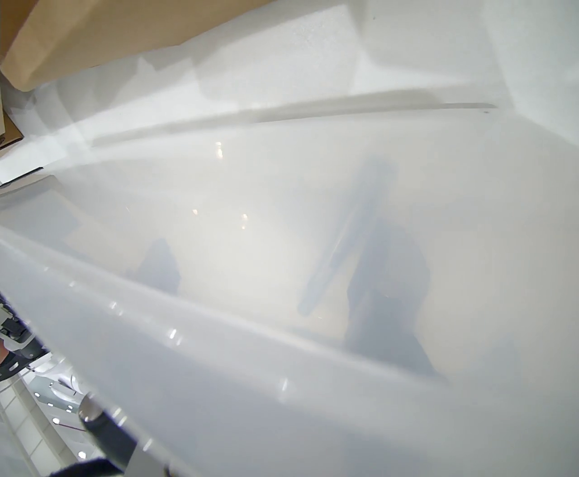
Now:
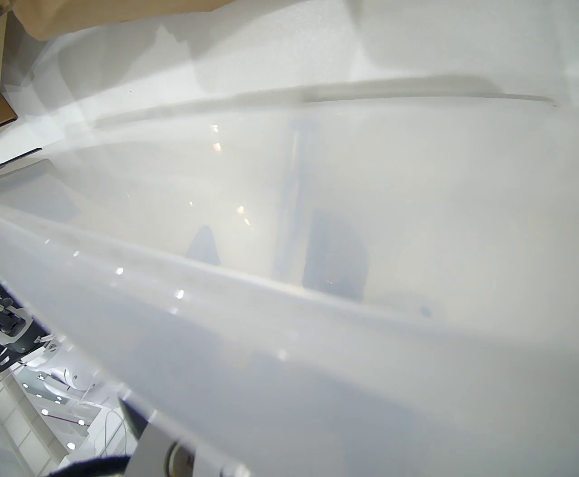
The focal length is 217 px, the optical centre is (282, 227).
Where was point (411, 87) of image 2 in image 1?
[360, 103]
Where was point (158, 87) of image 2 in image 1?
[144, 110]
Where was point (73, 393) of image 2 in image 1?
[80, 397]
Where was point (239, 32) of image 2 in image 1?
[207, 61]
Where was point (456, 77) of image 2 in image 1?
[399, 92]
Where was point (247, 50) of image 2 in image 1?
[215, 76]
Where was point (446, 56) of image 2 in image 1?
[387, 73]
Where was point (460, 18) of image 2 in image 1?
[395, 37]
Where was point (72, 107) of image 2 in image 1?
[72, 127]
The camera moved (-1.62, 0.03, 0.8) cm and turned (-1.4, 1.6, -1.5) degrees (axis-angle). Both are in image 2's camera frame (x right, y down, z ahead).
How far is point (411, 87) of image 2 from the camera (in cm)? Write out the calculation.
Match in image 1: (360, 103)
Lens distortion: too large to triangulate
Estimated depth ~ 7.1 cm
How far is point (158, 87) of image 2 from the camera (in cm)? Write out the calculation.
Match in image 1: (144, 110)
Lens distortion: small
Corrected for the turn = (144, 110) rotated by (1.4, -1.6, 1.5) degrees = (137, 97)
Disparity in x = 137 - 158 = -21 px
Pixels from centre = 137 - 282 = -145 px
Depth = (focal length * move right - pixels from centre * move ahead) / disparity = (217 * (-1.62) - (-145) * 0.8) / (-21) = (-351.54 - (-116)) / (-21) = -235.54 / (-21) = 11.2 cm
